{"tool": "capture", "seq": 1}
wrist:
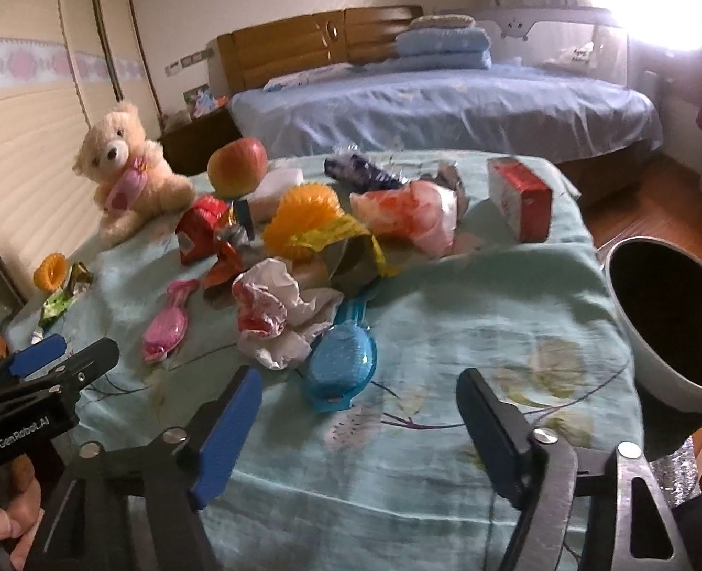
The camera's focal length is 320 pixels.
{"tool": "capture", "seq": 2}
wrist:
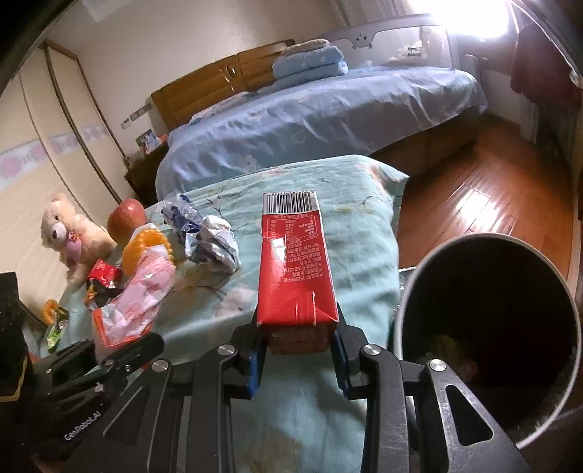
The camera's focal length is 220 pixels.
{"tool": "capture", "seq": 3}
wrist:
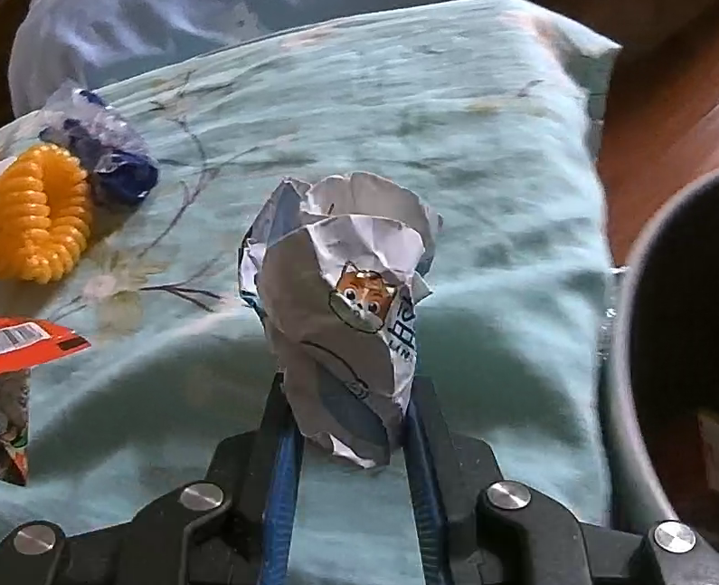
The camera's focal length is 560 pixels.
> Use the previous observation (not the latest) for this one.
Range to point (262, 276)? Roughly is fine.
The depth is 9 centimetres.
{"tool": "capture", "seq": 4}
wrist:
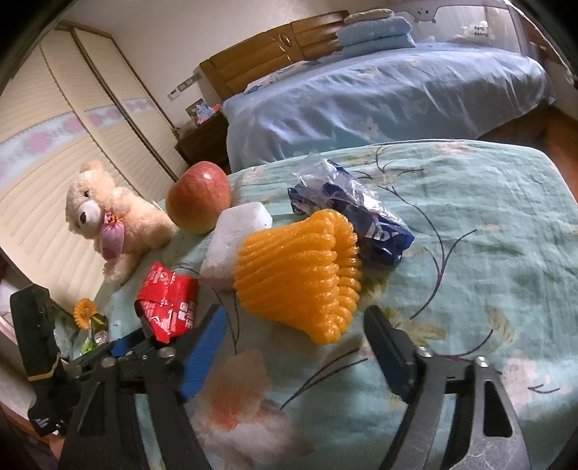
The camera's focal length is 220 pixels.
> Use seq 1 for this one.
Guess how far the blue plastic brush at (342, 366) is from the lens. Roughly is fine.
17 centimetres, roughly.
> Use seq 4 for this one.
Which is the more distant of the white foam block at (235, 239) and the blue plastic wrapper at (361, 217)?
Farther: the white foam block
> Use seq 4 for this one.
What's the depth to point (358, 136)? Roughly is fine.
It's about 33 centimetres away.
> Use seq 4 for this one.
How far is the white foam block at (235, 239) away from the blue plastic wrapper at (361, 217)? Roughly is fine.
My estimate is 11 centimetres.
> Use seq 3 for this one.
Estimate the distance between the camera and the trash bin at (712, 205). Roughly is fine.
Estimated at 19 centimetres.
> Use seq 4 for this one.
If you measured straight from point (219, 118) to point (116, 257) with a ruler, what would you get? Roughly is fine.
My estimate is 176 centimetres.
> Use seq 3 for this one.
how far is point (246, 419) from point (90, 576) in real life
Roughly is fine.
11 centimetres or so.
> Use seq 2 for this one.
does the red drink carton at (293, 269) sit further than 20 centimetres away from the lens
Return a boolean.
false
